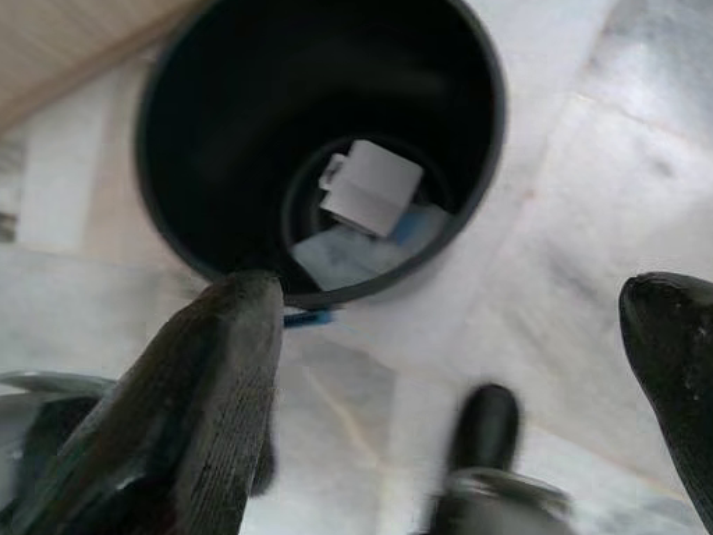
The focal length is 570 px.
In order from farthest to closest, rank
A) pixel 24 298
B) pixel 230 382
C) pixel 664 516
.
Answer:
pixel 24 298 > pixel 664 516 > pixel 230 382

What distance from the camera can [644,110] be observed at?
0.654m

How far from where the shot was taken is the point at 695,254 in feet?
2.042

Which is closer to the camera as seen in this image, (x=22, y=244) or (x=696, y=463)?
(x=696, y=463)

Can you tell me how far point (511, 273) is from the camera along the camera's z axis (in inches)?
25.52

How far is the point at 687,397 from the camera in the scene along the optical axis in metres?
0.079

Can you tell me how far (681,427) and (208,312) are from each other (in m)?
0.070

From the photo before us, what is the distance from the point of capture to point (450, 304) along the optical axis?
0.654m

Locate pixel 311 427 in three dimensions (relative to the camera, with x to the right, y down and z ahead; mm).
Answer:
(-53, 186, 663)

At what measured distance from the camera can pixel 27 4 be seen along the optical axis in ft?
1.968

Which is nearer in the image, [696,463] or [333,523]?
[696,463]

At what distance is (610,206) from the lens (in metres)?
0.644

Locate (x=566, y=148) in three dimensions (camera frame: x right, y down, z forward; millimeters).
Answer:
(249, -141, 661)

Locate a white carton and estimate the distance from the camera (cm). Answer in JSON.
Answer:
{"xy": [372, 190], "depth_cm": 66.6}

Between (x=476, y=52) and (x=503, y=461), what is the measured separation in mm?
408

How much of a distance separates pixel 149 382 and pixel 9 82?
800 mm

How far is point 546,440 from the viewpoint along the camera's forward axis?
0.615 meters

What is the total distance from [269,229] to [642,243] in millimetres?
429
